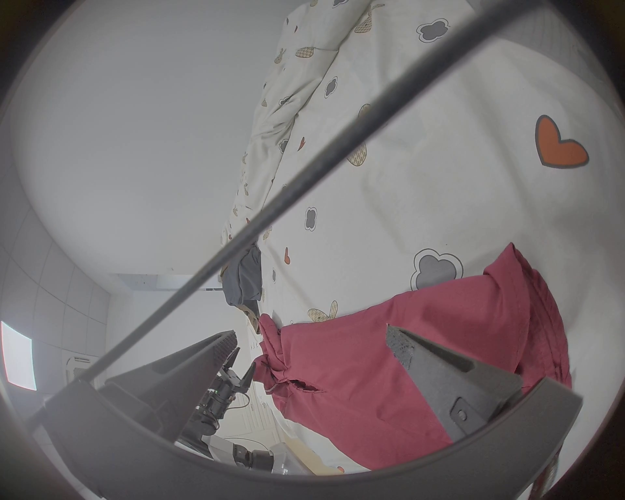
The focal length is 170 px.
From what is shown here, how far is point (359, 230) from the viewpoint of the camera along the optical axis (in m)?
0.20

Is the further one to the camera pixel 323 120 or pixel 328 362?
pixel 323 120

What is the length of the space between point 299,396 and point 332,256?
0.31 m

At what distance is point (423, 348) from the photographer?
0.06 meters

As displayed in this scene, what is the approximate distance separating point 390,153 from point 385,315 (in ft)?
0.53

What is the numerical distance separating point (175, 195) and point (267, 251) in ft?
3.49

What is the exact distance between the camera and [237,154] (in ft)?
3.01

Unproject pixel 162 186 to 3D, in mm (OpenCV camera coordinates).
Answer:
(-1076, -456, 922)

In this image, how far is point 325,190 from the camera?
0.863 feet

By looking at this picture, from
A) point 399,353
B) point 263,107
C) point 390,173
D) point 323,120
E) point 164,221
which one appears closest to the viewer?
point 399,353

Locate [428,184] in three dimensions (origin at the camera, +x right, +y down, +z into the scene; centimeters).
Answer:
(9.8, -5.5, 11.9)

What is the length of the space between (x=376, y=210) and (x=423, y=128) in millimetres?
94

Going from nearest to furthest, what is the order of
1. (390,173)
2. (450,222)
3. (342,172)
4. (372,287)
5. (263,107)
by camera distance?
(450,222) < (390,173) < (372,287) < (342,172) < (263,107)

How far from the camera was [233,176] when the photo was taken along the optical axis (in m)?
1.05

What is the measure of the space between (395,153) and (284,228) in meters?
0.33

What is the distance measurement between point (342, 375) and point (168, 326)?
144.28 inches

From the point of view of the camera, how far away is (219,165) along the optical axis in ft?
3.10

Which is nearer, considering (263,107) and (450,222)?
(450,222)

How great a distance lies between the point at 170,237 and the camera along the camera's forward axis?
135.8cm

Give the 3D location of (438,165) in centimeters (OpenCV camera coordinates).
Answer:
(10.4, -6.9, 10.9)

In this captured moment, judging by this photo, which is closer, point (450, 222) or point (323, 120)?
point (450, 222)

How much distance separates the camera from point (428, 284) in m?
0.12

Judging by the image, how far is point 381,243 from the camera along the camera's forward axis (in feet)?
0.55
